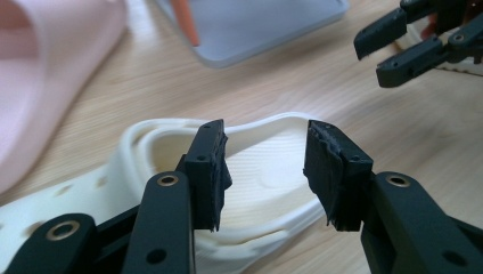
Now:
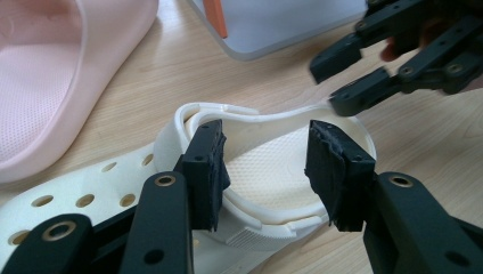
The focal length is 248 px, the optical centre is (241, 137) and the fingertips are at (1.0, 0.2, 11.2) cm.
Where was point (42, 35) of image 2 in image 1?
[4, 51]
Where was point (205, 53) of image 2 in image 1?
[178, 62]
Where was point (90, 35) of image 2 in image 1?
[50, 46]
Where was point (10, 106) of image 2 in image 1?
out of view
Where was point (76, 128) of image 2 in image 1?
[40, 145]
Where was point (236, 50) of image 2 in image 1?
[208, 58]
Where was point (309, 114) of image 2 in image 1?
[282, 122]
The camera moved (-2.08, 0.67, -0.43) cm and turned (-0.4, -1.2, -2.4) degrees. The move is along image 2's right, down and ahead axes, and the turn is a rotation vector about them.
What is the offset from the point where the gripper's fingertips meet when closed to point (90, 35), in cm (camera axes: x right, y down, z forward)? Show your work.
Match in image 1: (50, 46)
Lens distortion: small
With the camera's turn undone = (50, 46) rotated by (0.4, 1.2, 2.4) degrees = (62, 38)
Disparity in x = 62 - 90 = -28 px
Pixels from centre = 62 - 241 = -179 px
Depth = (focal length · move right - pixels from centre · move ahead) / disparity = (248 · (-2.08) - (-179) · (-0.43)) / (-28) = (-515.84 - 76.97) / (-28) = -592.81 / (-28) = 21.2 cm
Right of the camera ≈ -13.1 cm
Down from the camera ≈ -8.7 cm
From the fingertips = (right, down, depth) - fingertips = (-13.1, -8.7, 21.2) - (1.0, 0.2, 11.2) = (-14.1, -8.9, 10.0) cm
If I closed now, would that point be between the fingertips? no
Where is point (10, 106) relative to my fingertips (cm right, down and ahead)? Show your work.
Match in image 1: out of view, so can't triangulate
Depth by eye ≈ 18.4 cm
Right of the camera ≈ -17.3 cm
Down from the camera ≈ -2.3 cm
From the fingertips = (right, down, depth) - fingertips = (-17.3, -2.3, 18.4) - (1.0, 0.2, 11.2) = (-18.3, -2.5, 7.2) cm
If I closed now, would that point be between the fingertips? no
